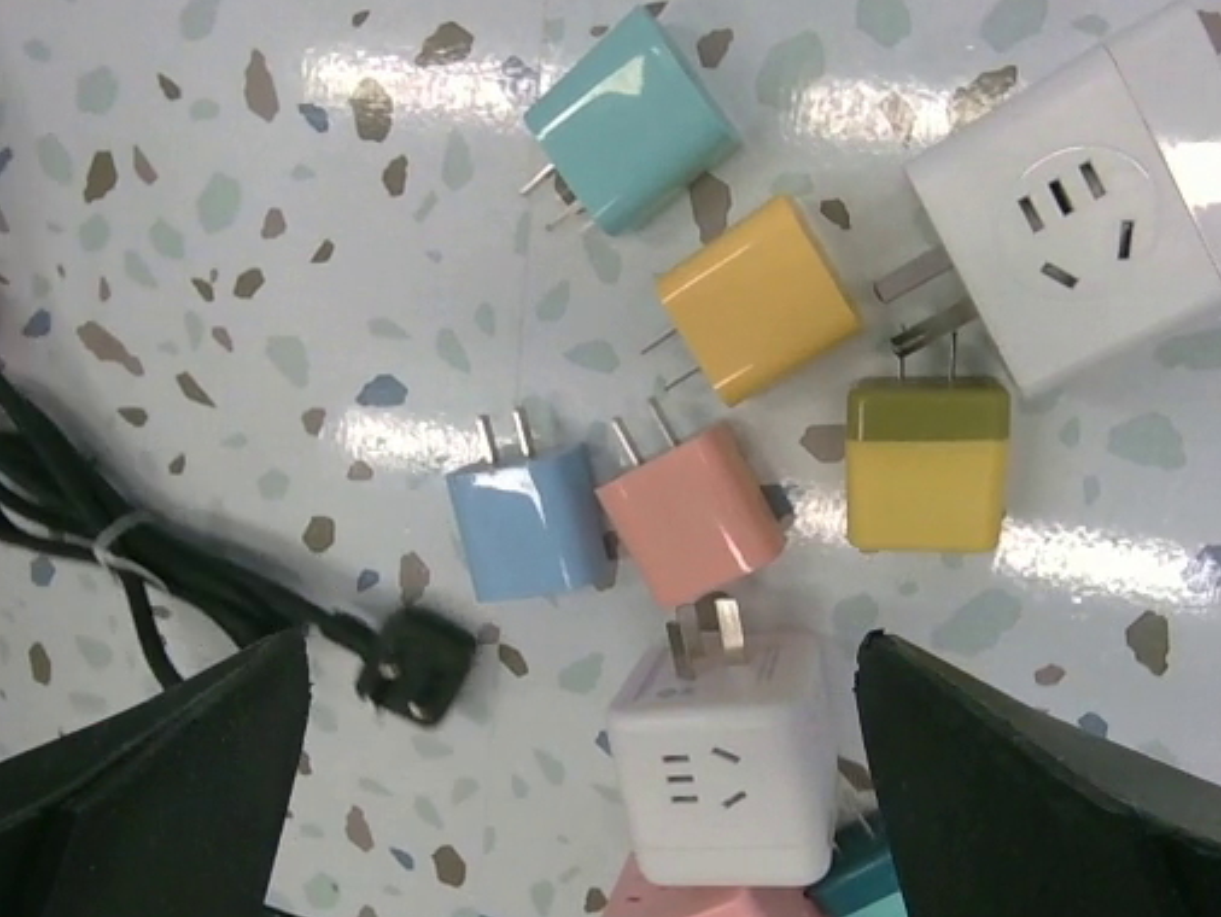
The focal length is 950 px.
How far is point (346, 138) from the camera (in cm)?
29.9
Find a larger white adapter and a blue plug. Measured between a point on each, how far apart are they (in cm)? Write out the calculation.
Larger white adapter: pixel (1108, 203), depth ≈ 19.1 cm
Blue plug: pixel (631, 129), depth ≈ 24.7 cm
Offset across the image ≈ 10.3 cm
Depth offset = 24.7 − 19.1 = 5.6 cm
Distance = √(offset across the image² + depth offset²) = √(10.3² + 5.6²) = 11.7 cm
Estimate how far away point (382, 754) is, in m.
0.37
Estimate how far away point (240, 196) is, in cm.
31.7
